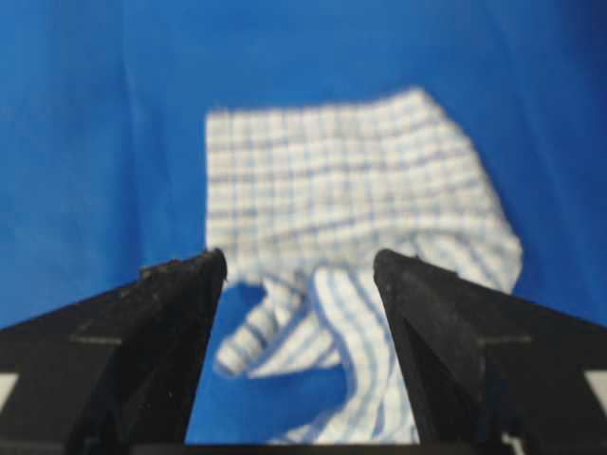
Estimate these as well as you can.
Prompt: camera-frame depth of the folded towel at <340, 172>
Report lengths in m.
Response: 0.391

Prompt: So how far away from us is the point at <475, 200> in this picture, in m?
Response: 0.375

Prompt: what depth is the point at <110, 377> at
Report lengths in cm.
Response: 8.3

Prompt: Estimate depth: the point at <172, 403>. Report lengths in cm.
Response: 12.0

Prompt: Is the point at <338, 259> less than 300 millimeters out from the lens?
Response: no

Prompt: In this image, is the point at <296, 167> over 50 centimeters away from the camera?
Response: no

